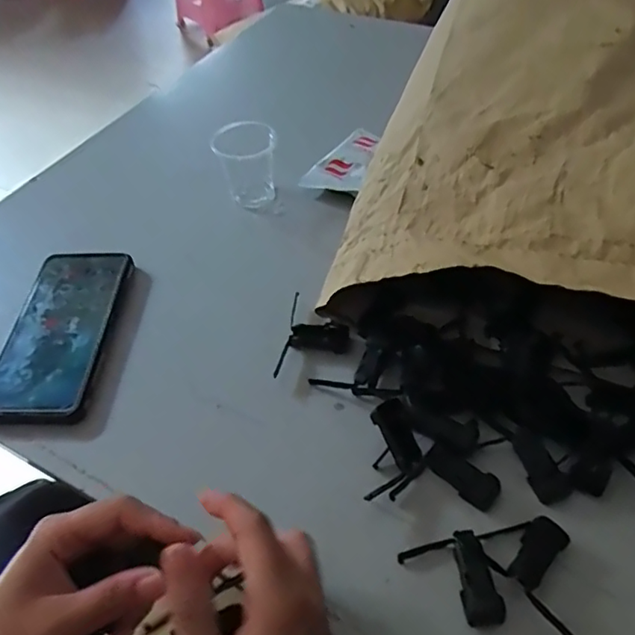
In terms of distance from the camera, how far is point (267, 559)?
255 millimetres

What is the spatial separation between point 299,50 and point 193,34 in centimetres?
165.0

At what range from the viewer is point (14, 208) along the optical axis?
63.2 cm

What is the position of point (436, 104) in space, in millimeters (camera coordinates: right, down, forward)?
(106, -189, 489)

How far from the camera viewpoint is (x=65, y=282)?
48.5 cm

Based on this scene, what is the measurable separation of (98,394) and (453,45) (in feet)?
1.53

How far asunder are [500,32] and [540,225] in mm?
259

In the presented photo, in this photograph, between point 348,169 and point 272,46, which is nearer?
point 348,169

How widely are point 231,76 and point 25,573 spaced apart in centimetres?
73.1

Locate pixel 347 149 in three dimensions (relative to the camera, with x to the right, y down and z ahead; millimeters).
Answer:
(33, -186, 610)

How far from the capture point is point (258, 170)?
55.2 centimetres

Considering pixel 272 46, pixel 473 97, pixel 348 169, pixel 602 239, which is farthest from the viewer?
pixel 272 46

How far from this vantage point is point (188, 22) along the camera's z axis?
85.39 inches

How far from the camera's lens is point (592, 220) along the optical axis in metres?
0.38

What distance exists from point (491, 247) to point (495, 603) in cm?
22.0

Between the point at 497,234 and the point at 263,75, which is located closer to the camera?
the point at 497,234

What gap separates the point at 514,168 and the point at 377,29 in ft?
1.84

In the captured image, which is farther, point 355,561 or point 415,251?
point 415,251

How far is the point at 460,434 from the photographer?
373mm

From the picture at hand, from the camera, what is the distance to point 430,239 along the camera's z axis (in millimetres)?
395

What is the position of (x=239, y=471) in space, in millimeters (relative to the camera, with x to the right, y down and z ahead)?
(-58, 113, 408)

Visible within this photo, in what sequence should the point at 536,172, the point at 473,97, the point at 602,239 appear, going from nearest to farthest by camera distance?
the point at 602,239 → the point at 536,172 → the point at 473,97

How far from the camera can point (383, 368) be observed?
0.41 meters
